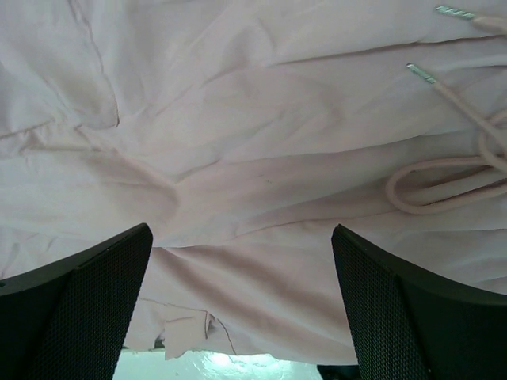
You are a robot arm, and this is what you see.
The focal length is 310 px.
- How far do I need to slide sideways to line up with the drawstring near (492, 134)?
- 139mm to the right.
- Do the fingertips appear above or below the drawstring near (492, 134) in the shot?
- Below.
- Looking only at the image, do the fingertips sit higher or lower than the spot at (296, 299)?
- Higher.
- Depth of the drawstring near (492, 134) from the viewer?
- 171mm.
